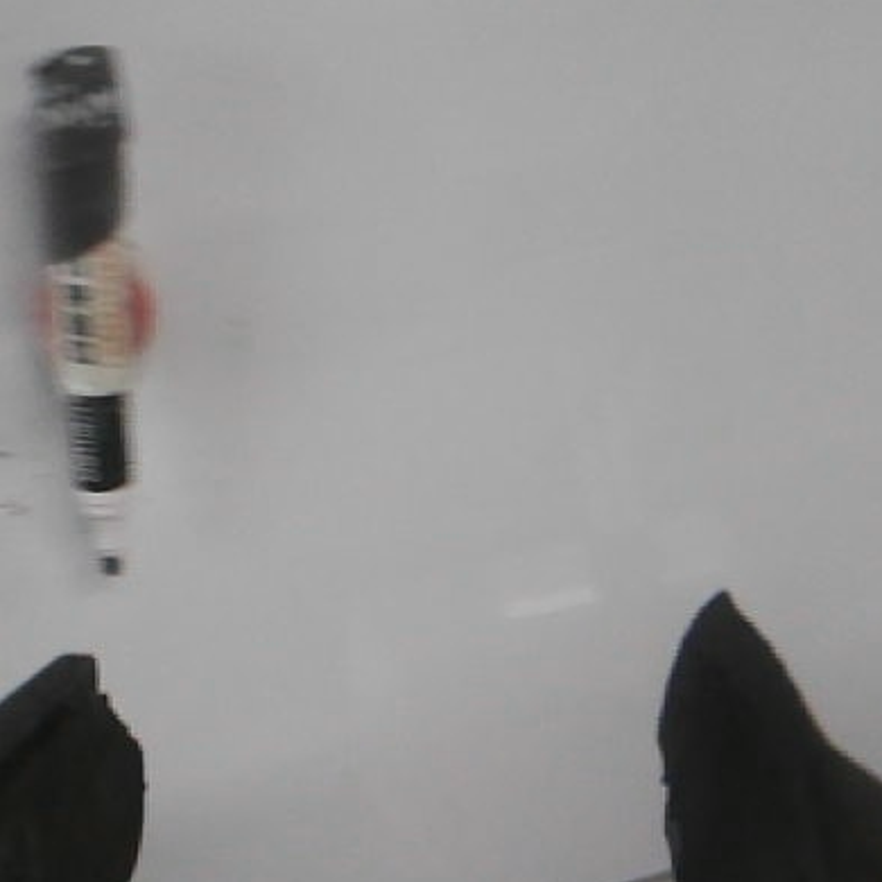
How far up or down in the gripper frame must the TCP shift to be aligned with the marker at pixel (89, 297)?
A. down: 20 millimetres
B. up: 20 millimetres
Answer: B.
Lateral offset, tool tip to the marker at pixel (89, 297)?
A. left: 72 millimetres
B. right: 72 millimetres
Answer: A.
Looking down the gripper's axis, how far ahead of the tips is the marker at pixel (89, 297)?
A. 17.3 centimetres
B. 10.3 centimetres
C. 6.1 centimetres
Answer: A.
